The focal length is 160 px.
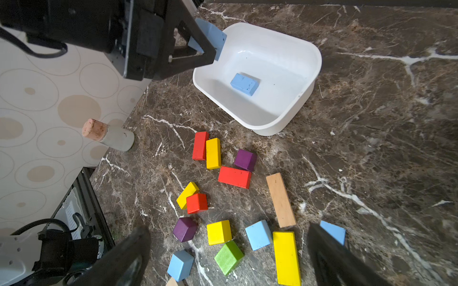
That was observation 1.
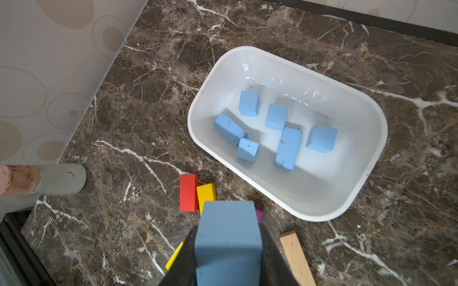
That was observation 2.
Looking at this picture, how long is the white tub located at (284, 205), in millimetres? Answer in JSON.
{"answer_mm": 246}
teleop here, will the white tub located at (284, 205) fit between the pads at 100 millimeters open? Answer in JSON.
{"answer": false}
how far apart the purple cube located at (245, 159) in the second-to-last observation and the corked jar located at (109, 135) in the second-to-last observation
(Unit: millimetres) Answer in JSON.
{"answer_mm": 394}
